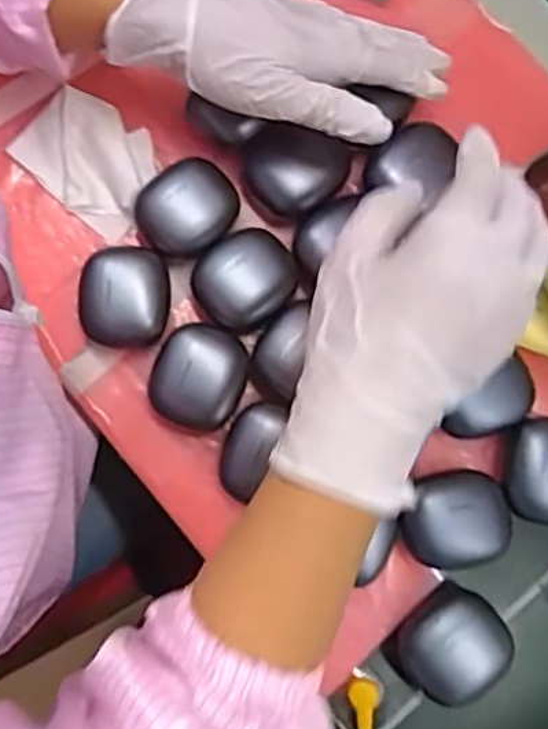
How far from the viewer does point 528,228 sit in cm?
33.7

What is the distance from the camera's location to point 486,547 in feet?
1.397

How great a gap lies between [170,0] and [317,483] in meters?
0.242

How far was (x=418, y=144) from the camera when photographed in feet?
1.473

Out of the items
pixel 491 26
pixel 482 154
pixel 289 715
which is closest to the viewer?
pixel 289 715

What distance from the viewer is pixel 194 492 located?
0.434m

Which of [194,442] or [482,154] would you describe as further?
[194,442]

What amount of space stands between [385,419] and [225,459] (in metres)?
0.137

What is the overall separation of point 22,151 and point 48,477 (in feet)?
0.714

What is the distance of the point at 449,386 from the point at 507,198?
0.087 m

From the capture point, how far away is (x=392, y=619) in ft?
1.423

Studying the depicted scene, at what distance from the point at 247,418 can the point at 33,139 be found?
206 millimetres

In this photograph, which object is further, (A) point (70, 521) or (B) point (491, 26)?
(B) point (491, 26)

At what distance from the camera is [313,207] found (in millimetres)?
442

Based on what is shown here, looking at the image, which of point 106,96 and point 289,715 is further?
point 106,96

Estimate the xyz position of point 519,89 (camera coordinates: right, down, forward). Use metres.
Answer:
(0.147, -0.168, 0.481)

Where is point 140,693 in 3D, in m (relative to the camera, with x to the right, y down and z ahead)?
(-0.053, 0.127, 0.295)

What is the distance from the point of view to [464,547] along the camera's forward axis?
42.3cm

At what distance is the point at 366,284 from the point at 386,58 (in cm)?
17.1

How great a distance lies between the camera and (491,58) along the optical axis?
487 millimetres

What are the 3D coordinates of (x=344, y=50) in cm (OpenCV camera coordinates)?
(3.4, -16.2, 39.3)

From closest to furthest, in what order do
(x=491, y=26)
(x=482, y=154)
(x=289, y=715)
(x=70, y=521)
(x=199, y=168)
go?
1. (x=289, y=715)
2. (x=482, y=154)
3. (x=70, y=521)
4. (x=199, y=168)
5. (x=491, y=26)

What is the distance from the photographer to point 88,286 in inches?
16.42
